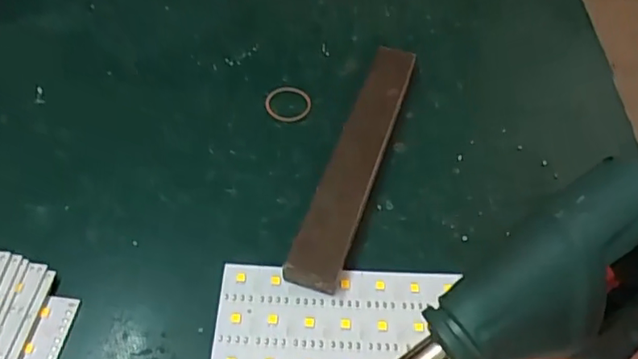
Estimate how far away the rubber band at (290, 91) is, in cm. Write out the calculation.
Endpoints: (264, 104), (311, 104)
Actual size ≈ 3.4 cm
Size in the image = 311 - 264 = 47 px
Focal length ≈ 560 px
Depth = focal length · actual size / size in the image = 560 · 3.4 / 47 = 40.5 cm
